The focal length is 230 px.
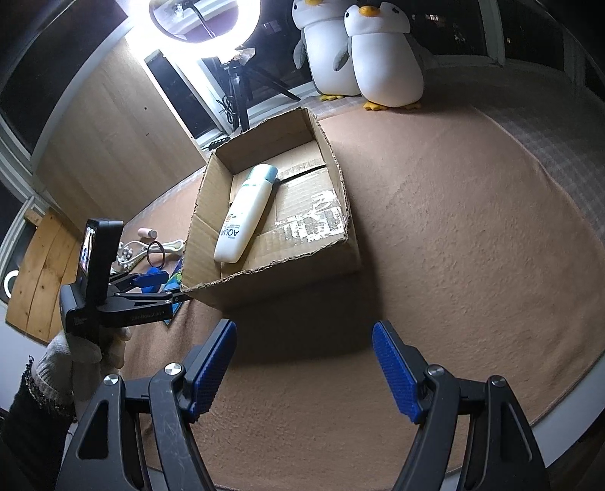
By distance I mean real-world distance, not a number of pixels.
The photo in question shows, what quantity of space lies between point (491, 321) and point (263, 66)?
0.651 metres

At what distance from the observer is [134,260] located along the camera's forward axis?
390 mm

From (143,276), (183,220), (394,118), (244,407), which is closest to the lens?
(244,407)

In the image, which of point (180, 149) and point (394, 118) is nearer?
point (394, 118)

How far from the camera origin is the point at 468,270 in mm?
172

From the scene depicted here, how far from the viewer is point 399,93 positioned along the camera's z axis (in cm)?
28.2

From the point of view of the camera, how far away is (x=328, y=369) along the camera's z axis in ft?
0.598

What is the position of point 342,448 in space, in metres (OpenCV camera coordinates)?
(0.032, 0.152, 0.143)

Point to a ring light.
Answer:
(206, 22)

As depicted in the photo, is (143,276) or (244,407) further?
(143,276)

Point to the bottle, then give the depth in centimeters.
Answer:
[246, 215], 26.6 centimeters

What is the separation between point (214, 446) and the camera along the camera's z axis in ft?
0.574

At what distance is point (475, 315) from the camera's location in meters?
0.154

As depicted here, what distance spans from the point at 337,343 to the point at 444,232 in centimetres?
14.8

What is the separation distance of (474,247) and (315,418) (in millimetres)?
211

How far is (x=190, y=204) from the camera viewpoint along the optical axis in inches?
15.96

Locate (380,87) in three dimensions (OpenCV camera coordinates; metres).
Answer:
(0.125, -0.283, 0.285)

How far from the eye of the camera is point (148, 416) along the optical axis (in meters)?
0.217

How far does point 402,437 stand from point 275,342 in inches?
5.68

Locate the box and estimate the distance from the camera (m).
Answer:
[287, 272], 0.182 m
